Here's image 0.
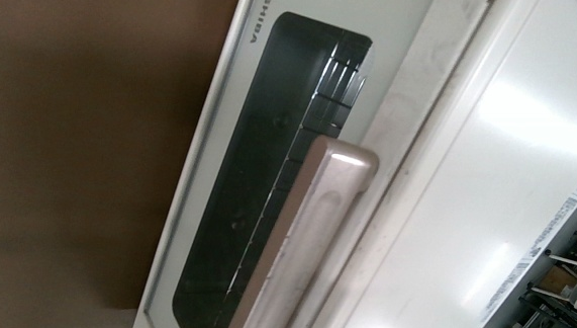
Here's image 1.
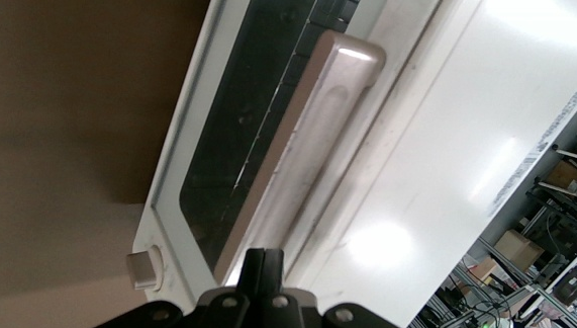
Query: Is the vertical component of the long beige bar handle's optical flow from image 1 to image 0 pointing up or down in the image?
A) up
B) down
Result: B) down
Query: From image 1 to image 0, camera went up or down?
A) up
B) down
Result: A) up
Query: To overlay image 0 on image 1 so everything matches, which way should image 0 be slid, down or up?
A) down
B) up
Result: B) up
